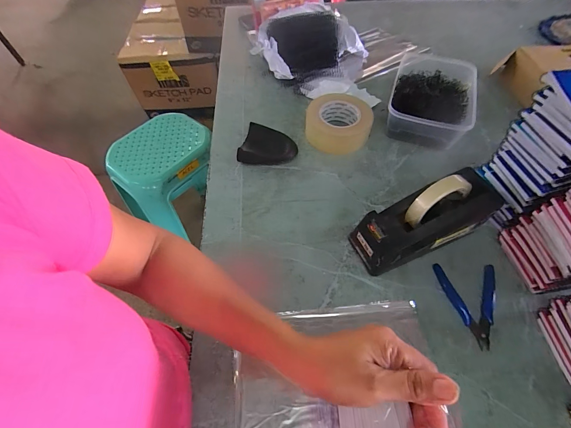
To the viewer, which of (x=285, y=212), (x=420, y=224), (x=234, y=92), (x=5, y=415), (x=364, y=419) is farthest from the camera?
(x=234, y=92)

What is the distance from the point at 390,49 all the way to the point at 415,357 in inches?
34.21

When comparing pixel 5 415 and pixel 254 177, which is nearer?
pixel 5 415

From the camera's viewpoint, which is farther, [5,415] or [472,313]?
[472,313]

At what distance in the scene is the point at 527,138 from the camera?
41.1 centimetres

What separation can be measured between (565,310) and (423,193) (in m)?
0.234

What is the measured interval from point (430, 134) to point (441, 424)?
508mm

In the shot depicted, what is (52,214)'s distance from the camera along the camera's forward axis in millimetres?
190

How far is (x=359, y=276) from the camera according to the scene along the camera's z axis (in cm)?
45.1

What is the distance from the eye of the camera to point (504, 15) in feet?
3.639

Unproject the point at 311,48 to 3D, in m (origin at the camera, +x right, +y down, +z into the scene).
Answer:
(0.067, -0.431, 0.761)

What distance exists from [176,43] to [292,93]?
1409 millimetres

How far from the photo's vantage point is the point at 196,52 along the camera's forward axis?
4.903ft

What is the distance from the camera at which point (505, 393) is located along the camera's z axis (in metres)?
0.368

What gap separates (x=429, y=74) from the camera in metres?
0.629

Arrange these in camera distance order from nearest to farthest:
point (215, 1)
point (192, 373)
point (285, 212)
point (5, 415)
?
point (5, 415)
point (192, 373)
point (285, 212)
point (215, 1)

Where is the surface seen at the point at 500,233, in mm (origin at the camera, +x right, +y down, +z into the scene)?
(354, 33, 483)

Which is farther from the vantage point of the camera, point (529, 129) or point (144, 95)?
point (144, 95)

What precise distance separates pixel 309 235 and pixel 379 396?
303 millimetres

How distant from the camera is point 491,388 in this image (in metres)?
0.370

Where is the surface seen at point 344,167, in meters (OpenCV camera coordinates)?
(0.115, -0.091, 0.573)

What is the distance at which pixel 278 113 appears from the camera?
0.664 meters

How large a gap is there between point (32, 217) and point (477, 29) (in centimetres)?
150.0
